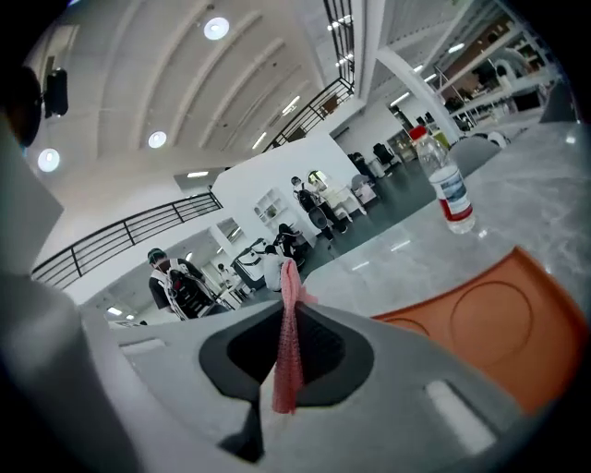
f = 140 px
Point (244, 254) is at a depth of 3.6 m.
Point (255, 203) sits 3.9 m from the camera.
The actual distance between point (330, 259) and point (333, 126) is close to 4.0 m.
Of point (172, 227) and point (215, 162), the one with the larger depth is point (215, 162).
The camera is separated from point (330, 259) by 2.3 m.
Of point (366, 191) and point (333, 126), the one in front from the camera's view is point (366, 191).
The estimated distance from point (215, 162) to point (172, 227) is 3.4 m.
